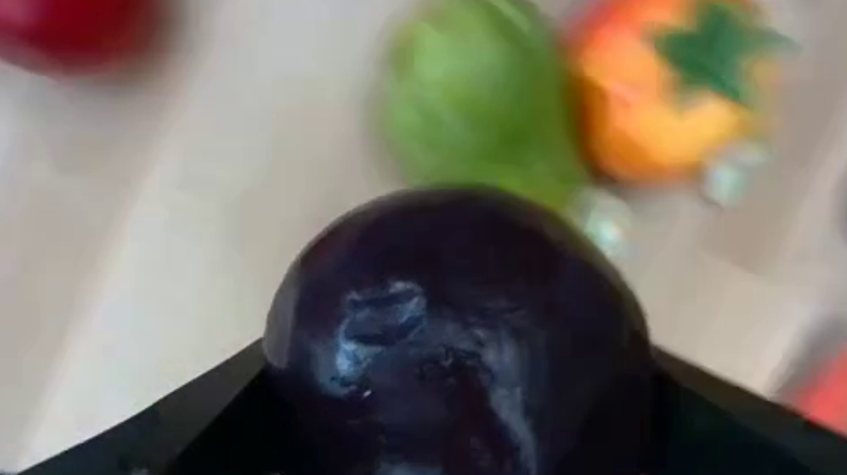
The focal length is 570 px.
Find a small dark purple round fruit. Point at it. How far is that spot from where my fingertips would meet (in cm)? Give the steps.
Where the fingertips would meet: pixel (443, 358), depth: about 11.0 cm
Small dark purple round fruit: pixel (458, 341), depth: about 7.4 cm
Ahead = object depth - fingertip depth = 7.4 - 11.0 = -3.6 cm
Right of the fingertips: about -0.1 cm
Down from the fingertips: about -0.8 cm
Distance = sqrt(ahead^2 + right^2 + down^2) = sqrt((-3.6)^2 + (-0.1)^2 + (-0.8)^2) = 3.7 cm
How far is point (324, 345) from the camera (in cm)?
7.9
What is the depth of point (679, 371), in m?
0.09
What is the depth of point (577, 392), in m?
0.07
